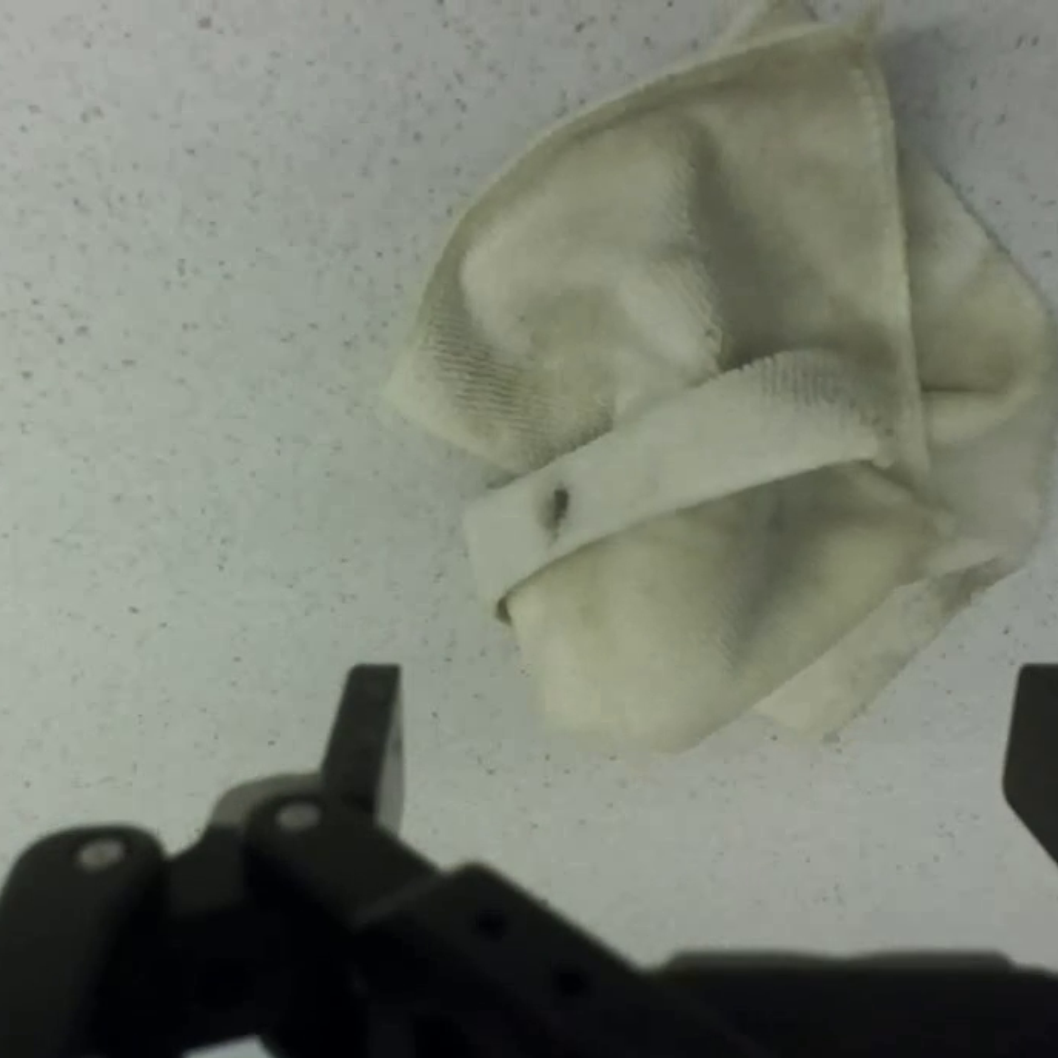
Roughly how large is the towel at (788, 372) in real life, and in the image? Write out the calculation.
Physical size ≈ 15.7 cm
Endpoints: (471, 560), (999, 248)
Size in pixels = √((999 − 471)² + (560 − 248)²) = 613 px
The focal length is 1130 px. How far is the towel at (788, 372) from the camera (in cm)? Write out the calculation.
Depth = focal length × physical size ÷ size in pixels = 1130 × 15.7 ÷ 613 = 28.9 cm
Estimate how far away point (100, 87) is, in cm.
25.8
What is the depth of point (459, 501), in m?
0.327
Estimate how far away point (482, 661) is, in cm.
36.5
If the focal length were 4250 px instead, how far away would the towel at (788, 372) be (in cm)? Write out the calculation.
Depth = focal length × physical size ÷ size in pixels = 4250 × 15.7 ÷ 613 = 108.8 cm
